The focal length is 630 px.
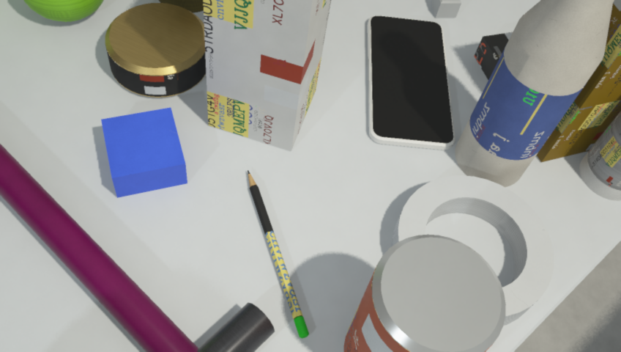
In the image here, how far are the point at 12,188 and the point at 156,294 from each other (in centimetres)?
12.6

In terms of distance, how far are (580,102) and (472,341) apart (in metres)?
0.24

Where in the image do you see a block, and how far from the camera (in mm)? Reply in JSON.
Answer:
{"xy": [446, 8], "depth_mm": 617}

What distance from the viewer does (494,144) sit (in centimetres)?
47.8

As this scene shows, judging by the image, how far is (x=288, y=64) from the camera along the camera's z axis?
0.44 metres

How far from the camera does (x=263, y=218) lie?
0.47 metres

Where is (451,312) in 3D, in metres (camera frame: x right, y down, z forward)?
(0.075, 0.072, 0.333)

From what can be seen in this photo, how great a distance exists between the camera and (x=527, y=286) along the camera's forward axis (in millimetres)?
443

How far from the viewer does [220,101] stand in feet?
1.61

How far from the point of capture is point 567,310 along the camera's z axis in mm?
1275

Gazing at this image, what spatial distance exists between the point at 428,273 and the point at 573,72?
17.0cm

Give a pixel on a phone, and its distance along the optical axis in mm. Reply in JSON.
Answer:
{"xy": [408, 83], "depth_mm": 561}

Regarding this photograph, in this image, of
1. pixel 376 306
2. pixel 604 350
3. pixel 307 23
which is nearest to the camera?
pixel 376 306

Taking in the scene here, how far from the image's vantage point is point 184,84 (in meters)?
0.53

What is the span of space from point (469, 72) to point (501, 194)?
153 mm

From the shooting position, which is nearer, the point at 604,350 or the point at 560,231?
the point at 560,231

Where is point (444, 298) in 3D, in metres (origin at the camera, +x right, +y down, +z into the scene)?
(0.072, 0.065, 0.337)

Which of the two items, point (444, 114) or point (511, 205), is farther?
point (444, 114)

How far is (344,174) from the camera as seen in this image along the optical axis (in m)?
0.51

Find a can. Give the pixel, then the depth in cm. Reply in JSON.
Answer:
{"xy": [157, 50], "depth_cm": 51.5}

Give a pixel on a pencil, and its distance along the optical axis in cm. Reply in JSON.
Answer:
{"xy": [278, 259], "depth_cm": 45.3}
